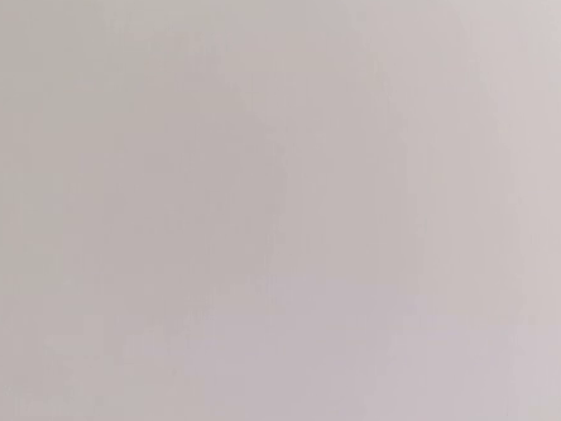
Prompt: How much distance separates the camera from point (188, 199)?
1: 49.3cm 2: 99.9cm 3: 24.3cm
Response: 1

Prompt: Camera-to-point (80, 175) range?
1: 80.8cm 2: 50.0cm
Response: 2

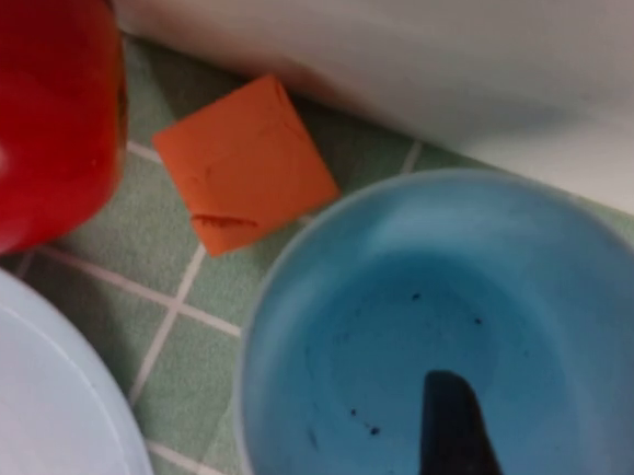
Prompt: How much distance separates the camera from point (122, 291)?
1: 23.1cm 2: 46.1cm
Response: 1

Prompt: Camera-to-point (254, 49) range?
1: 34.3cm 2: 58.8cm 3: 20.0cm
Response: 3

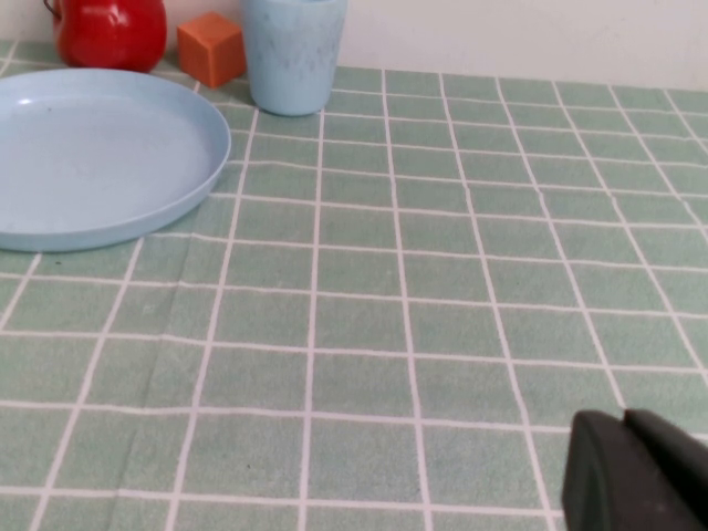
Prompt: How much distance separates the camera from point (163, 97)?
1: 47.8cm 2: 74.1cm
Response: 1

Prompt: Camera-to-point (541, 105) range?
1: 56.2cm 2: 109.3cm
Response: 1

